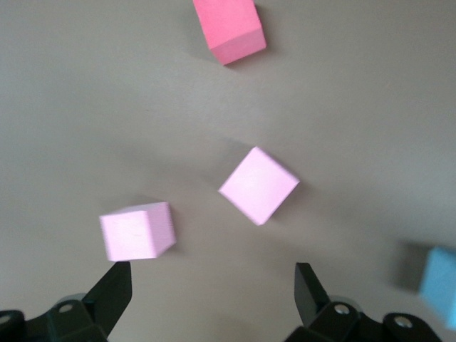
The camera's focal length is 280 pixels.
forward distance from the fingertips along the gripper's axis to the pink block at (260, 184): 5.3 in
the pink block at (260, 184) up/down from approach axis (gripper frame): 1.5 in up
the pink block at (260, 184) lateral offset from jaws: 1.7 in right
